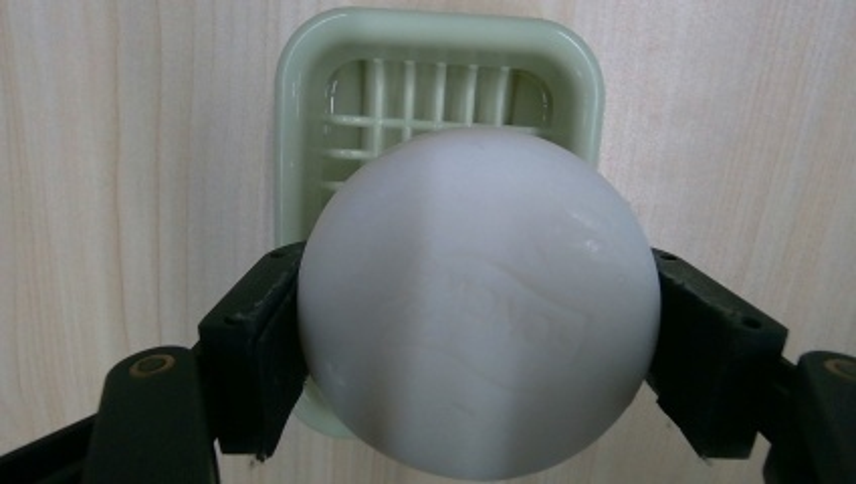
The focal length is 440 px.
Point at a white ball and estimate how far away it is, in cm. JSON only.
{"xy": [479, 299], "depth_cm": 6.8}
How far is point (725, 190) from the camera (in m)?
0.146
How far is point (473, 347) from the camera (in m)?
0.069
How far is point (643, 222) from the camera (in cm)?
15.0
